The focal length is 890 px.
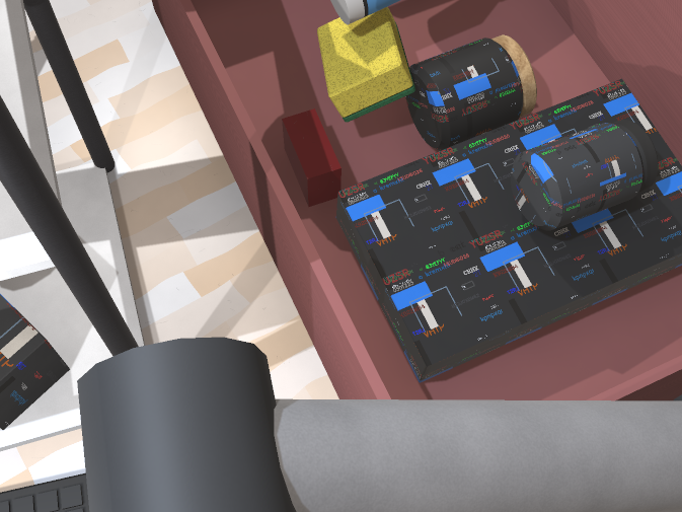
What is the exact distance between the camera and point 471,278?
0.753 meters

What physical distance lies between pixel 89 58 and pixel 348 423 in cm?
77.6

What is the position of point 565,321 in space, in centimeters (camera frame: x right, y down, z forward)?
(20.0, 5.9, 80.0)

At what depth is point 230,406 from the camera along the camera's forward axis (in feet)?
0.725

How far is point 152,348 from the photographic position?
22.3 cm

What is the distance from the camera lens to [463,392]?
0.771 metres

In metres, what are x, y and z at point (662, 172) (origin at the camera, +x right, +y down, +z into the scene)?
(0.286, -0.074, 0.798)

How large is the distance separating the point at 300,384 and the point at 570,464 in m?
0.512

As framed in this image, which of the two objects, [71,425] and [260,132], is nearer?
[71,425]

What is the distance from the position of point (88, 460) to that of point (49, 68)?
0.780m

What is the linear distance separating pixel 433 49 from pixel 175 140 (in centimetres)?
28.4

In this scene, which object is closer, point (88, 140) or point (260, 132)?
point (88, 140)

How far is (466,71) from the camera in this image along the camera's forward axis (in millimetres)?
813

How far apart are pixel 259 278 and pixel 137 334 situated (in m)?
0.120

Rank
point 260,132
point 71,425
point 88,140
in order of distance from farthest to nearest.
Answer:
point 260,132 → point 88,140 → point 71,425

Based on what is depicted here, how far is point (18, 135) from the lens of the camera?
39.5 centimetres

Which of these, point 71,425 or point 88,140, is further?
point 88,140

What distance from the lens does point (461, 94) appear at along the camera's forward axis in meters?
0.809

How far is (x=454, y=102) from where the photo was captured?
0.808 meters

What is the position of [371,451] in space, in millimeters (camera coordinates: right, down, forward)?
(8, 53, 242)

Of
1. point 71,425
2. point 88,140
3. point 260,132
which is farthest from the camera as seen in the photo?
point 260,132

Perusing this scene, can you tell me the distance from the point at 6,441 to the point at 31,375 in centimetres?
6.6

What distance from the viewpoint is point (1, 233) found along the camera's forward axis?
508 mm
